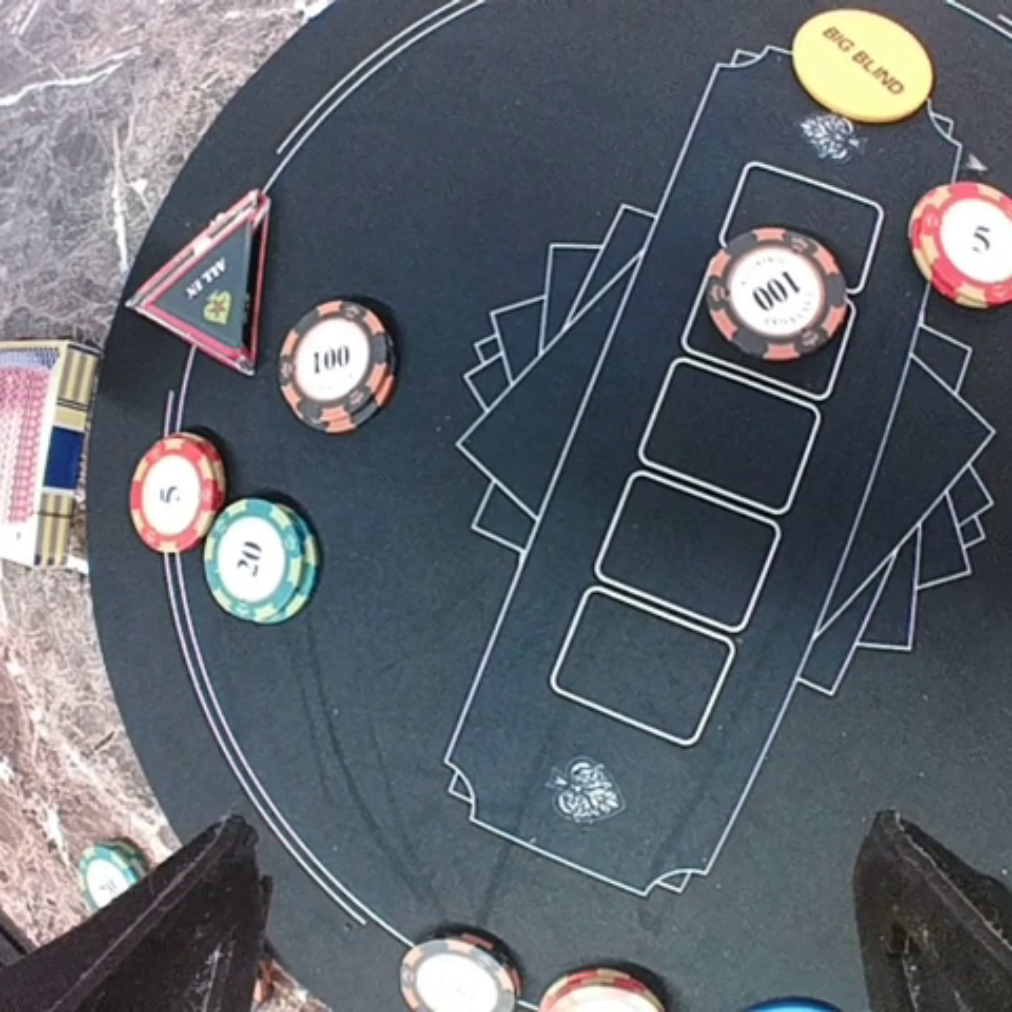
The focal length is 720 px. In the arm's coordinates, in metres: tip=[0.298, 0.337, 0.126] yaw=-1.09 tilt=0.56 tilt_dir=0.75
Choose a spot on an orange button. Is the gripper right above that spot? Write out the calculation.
Orange button: pixel (863, 64)
Going straight down, the gripper lands at: (626, 722)
Offset right in the image: about 0.089 m
Offset up in the image: about 0.209 m
Image right, in the arm's axes = (cos(yaw), sin(yaw)) = (cos(-1.09), sin(-1.09)) = (0.462, -0.887)
Image up, in the arm's axes = (-sin(yaw), cos(yaw)) = (0.887, 0.462)
Move = offset right * image right + offset up * image up = 0.089 * (0.462, -0.887) + 0.209 * (0.887, 0.462) = (0.227, 0.018) m
New position = tip + move = (0.298, 0.337) + (0.227, 0.018) = (0.525, 0.355) m
Length of the move = sqrt(0.227^2 + 0.018^2) = 0.228 m
Lined up (within 0.02 m)? 0.228 >= 0.02, so no
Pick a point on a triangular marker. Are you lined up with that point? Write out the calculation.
Triangular marker: pixel (216, 285)
Going straight down, the gripper lands at: (626, 722)
Offset right in the image: about -0.143 m
Offset up in the image: about 0.146 m
Image right, in the arm's axes = (cos(yaw), sin(yaw)) = (cos(-1.09), sin(-1.09)) = (0.462, -0.887)
Image up, in the arm's axes = (-sin(yaw), cos(yaw)) = (0.887, 0.462)
Move = offset right * image right + offset up * image up = -0.143 * (0.462, -0.887) + 0.146 * (0.887, 0.462) = (0.063, 0.194) m
New position = tip + move = (0.298, 0.337) + (0.063, 0.194) = (0.361, 0.531) m
Length of the move = sqrt(0.063^2 + 0.194^2) = 0.204 m
Lined up (within 0.02 m)? 0.204 >= 0.02, so no
